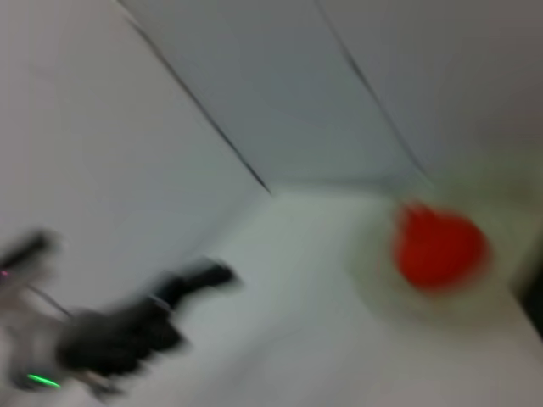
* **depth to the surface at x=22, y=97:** 79cm
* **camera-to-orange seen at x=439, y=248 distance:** 46cm
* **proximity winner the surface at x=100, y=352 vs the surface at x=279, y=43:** the surface at x=100, y=352
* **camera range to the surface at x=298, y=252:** 69cm
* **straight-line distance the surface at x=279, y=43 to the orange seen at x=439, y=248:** 34cm
